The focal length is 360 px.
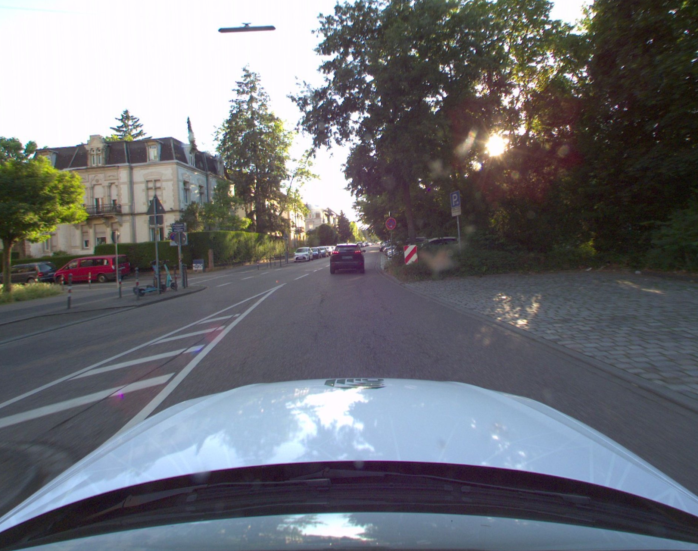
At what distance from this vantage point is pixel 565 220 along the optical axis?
541 inches

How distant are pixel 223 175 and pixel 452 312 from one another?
4286cm

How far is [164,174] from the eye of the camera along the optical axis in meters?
34.6

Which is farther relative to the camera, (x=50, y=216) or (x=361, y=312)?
(x=50, y=216)

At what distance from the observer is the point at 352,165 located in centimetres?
1428

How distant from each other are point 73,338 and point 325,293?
634 cm

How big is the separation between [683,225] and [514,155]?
5.57 meters

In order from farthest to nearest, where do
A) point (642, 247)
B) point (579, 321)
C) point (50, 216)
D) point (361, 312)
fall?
point (50, 216)
point (642, 247)
point (361, 312)
point (579, 321)

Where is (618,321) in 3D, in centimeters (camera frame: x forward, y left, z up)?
(612, -448, -74)

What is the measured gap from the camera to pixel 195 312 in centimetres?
908

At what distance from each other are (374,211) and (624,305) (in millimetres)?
50745

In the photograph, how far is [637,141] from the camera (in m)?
11.9

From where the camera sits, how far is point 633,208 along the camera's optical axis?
41.7ft

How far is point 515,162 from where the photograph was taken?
13.0 m

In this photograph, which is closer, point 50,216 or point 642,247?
point 642,247

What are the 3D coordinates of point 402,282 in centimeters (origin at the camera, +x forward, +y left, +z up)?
(1380, -203, -22)

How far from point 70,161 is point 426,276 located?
3925 centimetres

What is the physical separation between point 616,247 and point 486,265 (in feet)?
15.2

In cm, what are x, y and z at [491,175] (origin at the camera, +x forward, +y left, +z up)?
(1410, -567, 394)

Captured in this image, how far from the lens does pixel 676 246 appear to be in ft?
32.5

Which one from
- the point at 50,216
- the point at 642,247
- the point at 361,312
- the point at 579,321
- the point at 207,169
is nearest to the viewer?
the point at 579,321

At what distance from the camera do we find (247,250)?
3653 cm

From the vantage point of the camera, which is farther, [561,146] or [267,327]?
[561,146]
